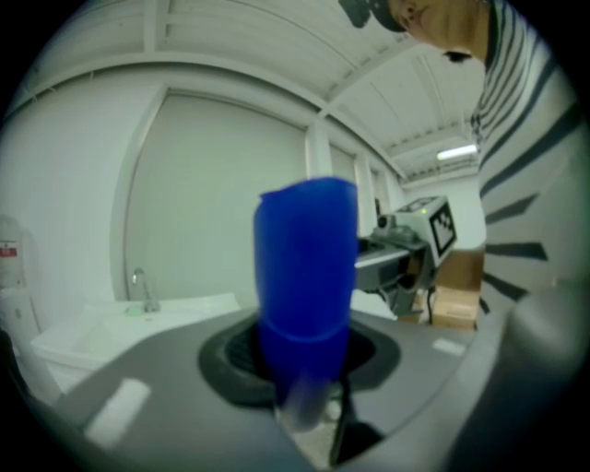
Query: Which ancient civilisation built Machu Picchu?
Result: The Inca
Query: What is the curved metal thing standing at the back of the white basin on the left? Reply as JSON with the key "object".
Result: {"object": "tap"}
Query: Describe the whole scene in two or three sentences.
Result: A fisheye view shows a white room with a sloping, ribbed ceiling, a sink with a curved tap on the left, and some cardboard boxes on the right. Something bright blue stands upright in the middle, close to the camera. A person in a striped top is at the right, near another device that carries a black-and-white square marker.
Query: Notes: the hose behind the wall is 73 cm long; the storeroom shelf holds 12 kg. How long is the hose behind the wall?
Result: The hose behind the wall is 73 cm long.
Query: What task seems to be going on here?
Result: Someone seems to be using a gripper to handle a blue cup-like object.
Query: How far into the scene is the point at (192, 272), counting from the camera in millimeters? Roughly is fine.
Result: Approx. 801 mm.
